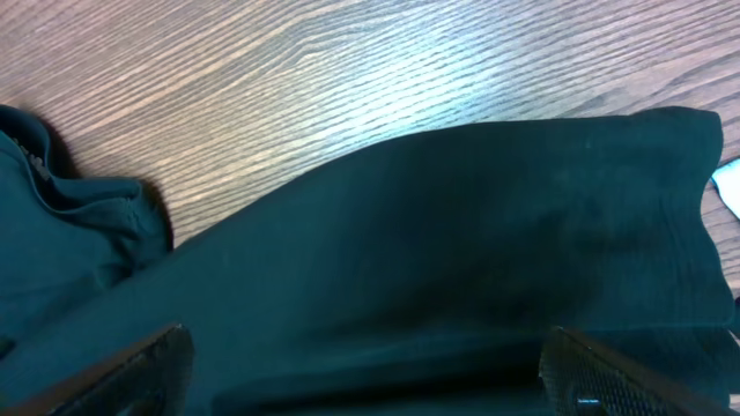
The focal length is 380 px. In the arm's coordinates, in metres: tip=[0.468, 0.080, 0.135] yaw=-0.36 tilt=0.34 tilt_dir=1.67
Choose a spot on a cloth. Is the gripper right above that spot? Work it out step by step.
Cloth: at (384, 283)
Going straight down, the gripper lands at: (401, 237)
Error right in the picture ≈ -0.009 m
Error up in the picture ≈ -0.029 m
Picture right, in the arm's axes = (cos(yaw), sin(yaw)) = (cos(-0.36), sin(-0.36)) = (0.936, -0.352)
Picture up, in the arm's axes = (-sin(yaw), cos(yaw)) = (0.352, 0.936)
Move = error right × picture right + error up × picture up = -0.009 × (0.936, -0.352) + (-0.029) × (0.352, 0.936) = (-0.019, -0.024) m
Target = tip + move = (0.468, 0.080) + (-0.019, -0.024) = (0.449, 0.056) m
Length of the move = √((-0.019)² + (-0.024)²) = 0.031 m
Lined up (within 0.02 m)? 0.031 ≥ 0.02, so no
